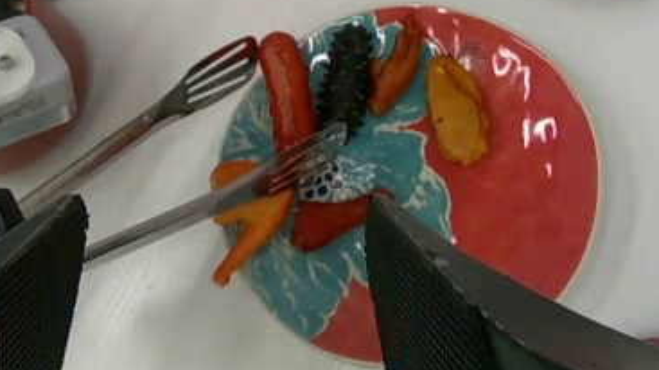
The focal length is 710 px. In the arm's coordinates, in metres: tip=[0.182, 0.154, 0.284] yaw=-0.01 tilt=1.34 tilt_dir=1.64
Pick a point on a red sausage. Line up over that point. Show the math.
Red sausage: at (282, 65)
Spot straight below the gripper: (381, 355)
Gap right in the picture ≈ -0.038 m
Gap up in the picture ≈ 0.162 m
Picture right, in the arm's axes = (cos(yaw), sin(yaw)) = (cos(-0.01), sin(-0.01)) = (1.000, -0.010)
Picture up, in the arm's axes = (-sin(yaw), cos(yaw)) = (0.010, 1.000)
Move = gap right * picture right + gap up * picture up = -0.038 * (1.000, -0.010) + 0.162 * (0.010, 1.000) = (-0.036, 0.162) m
New position = tip + move = (0.182, 0.154) + (-0.036, 0.162) = (0.146, 0.316) m
Distance to move = sqrt((-0.036)^2 + 0.162^2) = 0.166 m
Lined up to begin with (within 0.02 m)? 0.166 >= 0.02, so no
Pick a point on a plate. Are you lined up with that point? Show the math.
Plate: at (518, 211)
Spot straight below the gripper: (381, 355)
Gap right in the picture ≈ 0.082 m
Gap up in the picture ≈ 0.069 m
Picture right, in the arm's axes = (cos(yaw), sin(yaw)) = (cos(-0.01), sin(-0.01)) = (1.000, -0.010)
Picture up, in the arm's axes = (-sin(yaw), cos(yaw)) = (0.010, 1.000)
Move = gap right * picture right + gap up * picture up = 0.082 * (1.000, -0.010) + 0.069 * (0.010, 1.000) = (0.083, 0.068) m
New position = tip + move = (0.182, 0.154) + (0.083, 0.068) = (0.265, 0.222) m
Distance to move = sqrt(0.083^2 + 0.068^2) = 0.107 m
Lined up (within 0.02 m)? 0.107 >= 0.02, so no
